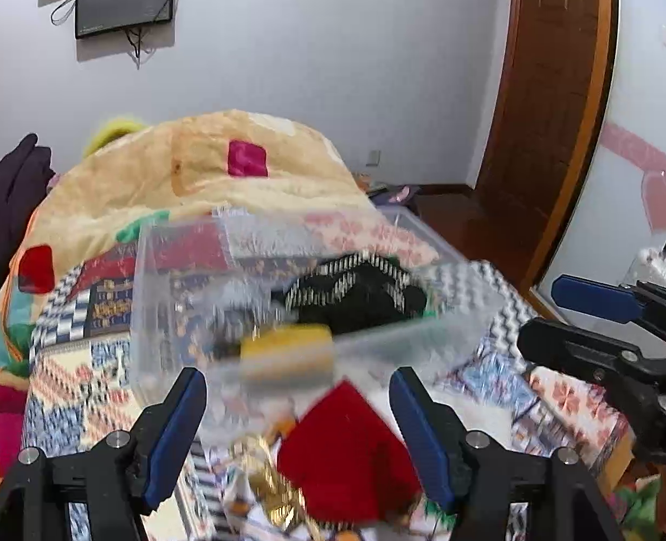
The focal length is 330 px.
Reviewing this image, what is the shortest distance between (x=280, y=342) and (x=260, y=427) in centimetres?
5.7

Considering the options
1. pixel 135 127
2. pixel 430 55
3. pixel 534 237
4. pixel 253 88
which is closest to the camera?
pixel 135 127

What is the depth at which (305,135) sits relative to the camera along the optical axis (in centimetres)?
74.5

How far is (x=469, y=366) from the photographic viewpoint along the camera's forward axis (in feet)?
0.87

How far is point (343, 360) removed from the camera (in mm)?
175

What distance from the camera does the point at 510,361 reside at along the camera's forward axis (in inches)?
10.99

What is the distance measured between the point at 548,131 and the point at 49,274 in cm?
217.7

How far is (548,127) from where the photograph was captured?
148.6cm

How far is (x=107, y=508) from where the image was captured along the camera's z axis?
0.04 meters

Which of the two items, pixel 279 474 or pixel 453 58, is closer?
pixel 279 474

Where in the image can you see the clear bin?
(298, 285)

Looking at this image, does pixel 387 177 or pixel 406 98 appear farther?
pixel 387 177

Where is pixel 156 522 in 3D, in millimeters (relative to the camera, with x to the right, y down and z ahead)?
(-92, 137, 123)

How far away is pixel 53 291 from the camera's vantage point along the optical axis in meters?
0.30

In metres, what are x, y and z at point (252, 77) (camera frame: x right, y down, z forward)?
(-0.323, -0.831, 1.227)

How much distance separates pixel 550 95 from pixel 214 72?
1750 mm

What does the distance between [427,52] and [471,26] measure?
0.41m

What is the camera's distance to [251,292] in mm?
219
